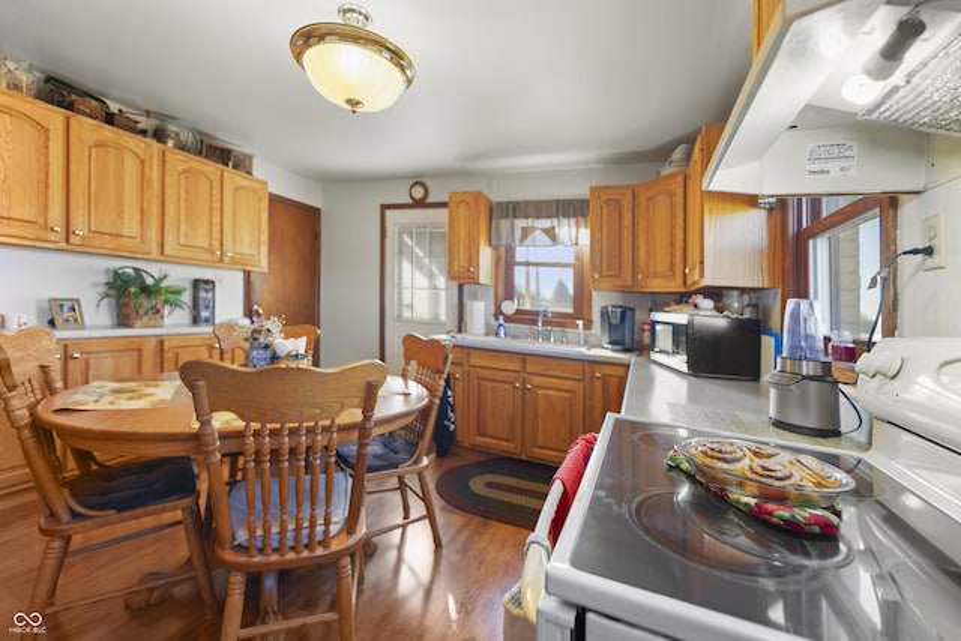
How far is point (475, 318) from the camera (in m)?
3.56
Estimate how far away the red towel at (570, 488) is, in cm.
69.9
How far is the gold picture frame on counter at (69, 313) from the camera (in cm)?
244.1
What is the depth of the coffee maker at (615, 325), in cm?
299.6
